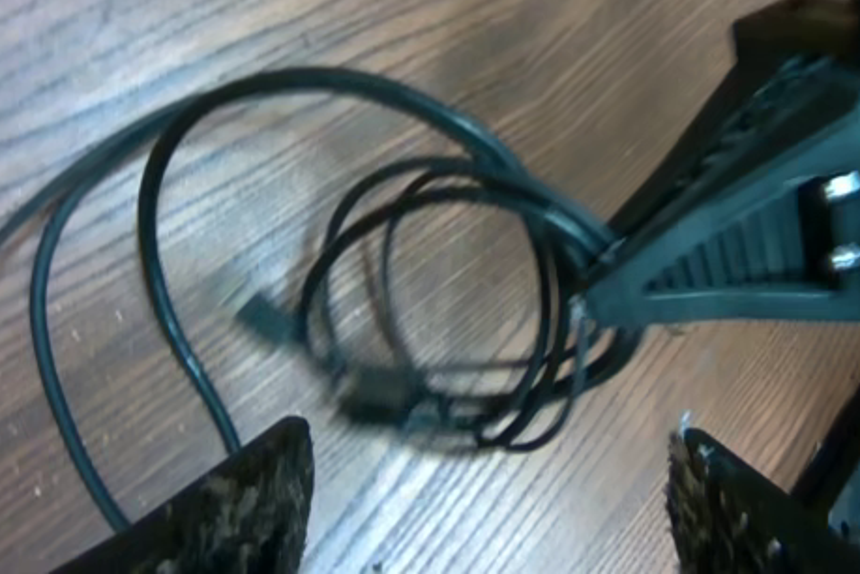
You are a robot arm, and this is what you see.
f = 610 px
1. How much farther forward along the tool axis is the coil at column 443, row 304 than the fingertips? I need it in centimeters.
The coil at column 443, row 304: 14.7 cm.
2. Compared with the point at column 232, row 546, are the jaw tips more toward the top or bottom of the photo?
The jaw tips are nearer the top of the photo than the point at column 232, row 546.
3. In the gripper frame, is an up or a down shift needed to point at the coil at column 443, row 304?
Move down.
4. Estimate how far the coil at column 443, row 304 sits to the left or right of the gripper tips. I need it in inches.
0.9 in left or so.
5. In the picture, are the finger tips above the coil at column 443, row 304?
No.
